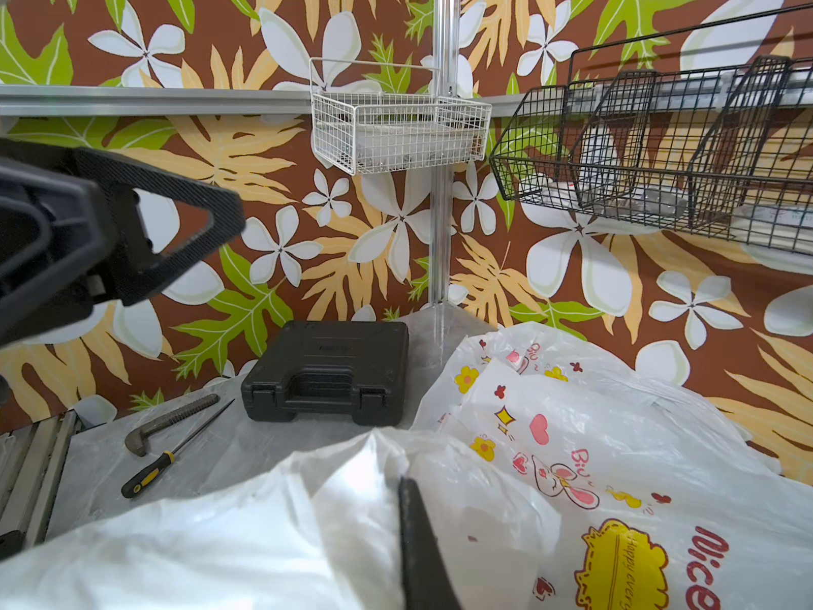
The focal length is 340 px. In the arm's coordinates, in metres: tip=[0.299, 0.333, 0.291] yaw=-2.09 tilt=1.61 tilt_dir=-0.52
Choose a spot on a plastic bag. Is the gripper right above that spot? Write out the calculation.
Plastic bag: pixel (690, 530)
Where the gripper would land: (397, 499)
Offset right in the picture: about 0.261 m
Offset up in the picture: about 0.142 m (as if seen from straight overhead; perspective puts the point's pixel below the landing spot)
Picture right, in the arm's axes = (cos(yaw), sin(yaw)) = (cos(-2.09), sin(-2.09)) = (-0.496, -0.868)
Picture up, in the arm's axes = (-sin(yaw), cos(yaw)) = (0.868, -0.496)
Move = offset right * picture right + offset up * picture up = 0.261 * (-0.496, -0.868) + 0.142 * (0.868, -0.496) = (-0.006, -0.297) m
Target = tip + move = (0.299, 0.333) + (-0.006, -0.297) = (0.293, 0.036) m
Length of the move = sqrt((-0.006)^2 + (-0.297)^2) = 0.297 m
Lined up (within 0.02 m)? 0.297 >= 0.02, so no
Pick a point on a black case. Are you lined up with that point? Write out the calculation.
Black case: pixel (331, 367)
Where the gripper would land: (397, 499)
Offset right in the picture: about -0.104 m
Offset up in the picture: about 0.363 m
Picture right, in the arm's axes = (cos(yaw), sin(yaw)) = (cos(-2.09), sin(-2.09)) = (-0.496, -0.868)
Picture up, in the arm's axes = (-sin(yaw), cos(yaw)) = (0.868, -0.496)
Move = offset right * picture right + offset up * picture up = -0.104 * (-0.496, -0.868) + 0.363 * (0.868, -0.496) = (0.367, -0.090) m
Target = tip + move = (0.299, 0.333) + (0.367, -0.090) = (0.666, 0.243) m
Length of the move = sqrt(0.367^2 + (-0.090)^2) = 0.378 m
Lined up (within 0.02 m)? 0.378 >= 0.02, so no
